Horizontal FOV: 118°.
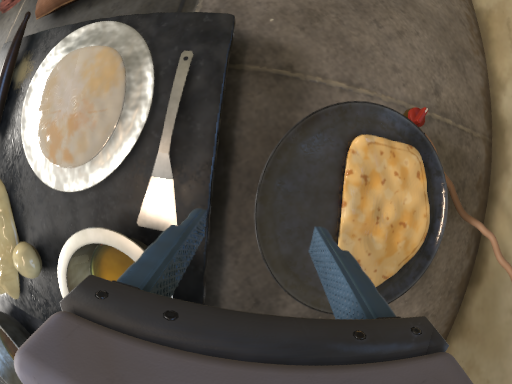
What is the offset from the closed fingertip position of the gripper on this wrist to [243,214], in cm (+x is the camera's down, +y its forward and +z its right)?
(0.3, 19.0, -2.3)

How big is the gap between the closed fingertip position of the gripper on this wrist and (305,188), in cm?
10.0

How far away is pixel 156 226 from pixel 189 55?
0.26 meters

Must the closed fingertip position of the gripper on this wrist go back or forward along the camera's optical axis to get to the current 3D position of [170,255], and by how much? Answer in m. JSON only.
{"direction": "back", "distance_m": 0.086}

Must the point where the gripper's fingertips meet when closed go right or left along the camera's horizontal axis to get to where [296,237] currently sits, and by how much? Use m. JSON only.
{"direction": "right", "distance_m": 0.045}

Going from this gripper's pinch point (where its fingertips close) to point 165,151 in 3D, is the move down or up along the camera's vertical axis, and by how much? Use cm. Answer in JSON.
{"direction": "up", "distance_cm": 8.9}

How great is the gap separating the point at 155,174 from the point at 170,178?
2.4 cm

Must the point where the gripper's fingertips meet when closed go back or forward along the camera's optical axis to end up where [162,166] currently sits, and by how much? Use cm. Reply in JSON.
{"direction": "forward", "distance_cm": 12.2}

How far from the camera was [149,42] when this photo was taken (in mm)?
322

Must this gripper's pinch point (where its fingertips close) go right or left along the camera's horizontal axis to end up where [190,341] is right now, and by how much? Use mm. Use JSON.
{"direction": "left", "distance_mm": 20}

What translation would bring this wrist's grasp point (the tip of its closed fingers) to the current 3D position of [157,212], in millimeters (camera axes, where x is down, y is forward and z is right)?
(-4, 130, -144)

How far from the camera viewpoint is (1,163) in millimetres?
327

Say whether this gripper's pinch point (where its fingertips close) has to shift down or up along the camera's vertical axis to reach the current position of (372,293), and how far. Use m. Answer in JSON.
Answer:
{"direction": "down", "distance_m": 0.018}

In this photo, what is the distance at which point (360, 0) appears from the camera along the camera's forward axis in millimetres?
374

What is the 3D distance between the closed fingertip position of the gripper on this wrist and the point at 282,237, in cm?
8.5

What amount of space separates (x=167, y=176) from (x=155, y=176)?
1.9 cm

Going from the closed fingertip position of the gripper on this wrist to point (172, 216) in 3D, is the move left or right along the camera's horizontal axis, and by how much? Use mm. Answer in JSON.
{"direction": "left", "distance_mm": 121}

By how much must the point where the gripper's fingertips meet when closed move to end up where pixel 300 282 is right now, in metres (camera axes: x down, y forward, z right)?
(0.077, 0.081, 0.052)

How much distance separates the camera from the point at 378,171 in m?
0.27

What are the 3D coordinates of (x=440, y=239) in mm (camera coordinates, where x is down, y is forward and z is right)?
(67, 278, 259)
